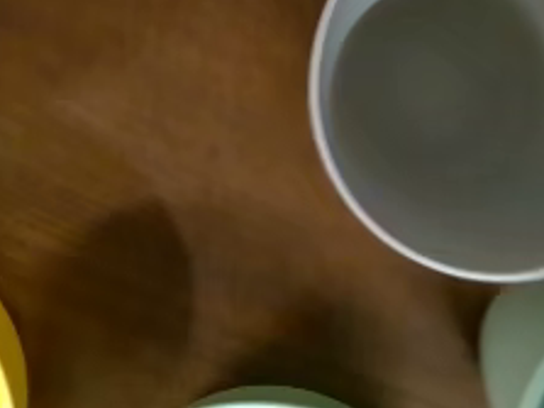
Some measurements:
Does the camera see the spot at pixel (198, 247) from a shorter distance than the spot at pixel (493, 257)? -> nope
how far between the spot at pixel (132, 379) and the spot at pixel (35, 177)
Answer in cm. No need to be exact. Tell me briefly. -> The distance is about 7 cm.
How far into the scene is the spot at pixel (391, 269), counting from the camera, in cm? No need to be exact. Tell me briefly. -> The depth is 24 cm.
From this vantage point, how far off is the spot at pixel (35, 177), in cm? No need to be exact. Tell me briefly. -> I'd estimate 25 cm.
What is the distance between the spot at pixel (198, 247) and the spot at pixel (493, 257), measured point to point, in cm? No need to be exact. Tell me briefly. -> Estimated: 11 cm.
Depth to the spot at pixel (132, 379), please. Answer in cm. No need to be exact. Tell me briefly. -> Maybe 25 cm.
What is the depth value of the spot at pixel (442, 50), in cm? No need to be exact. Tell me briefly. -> I'd estimate 23 cm.
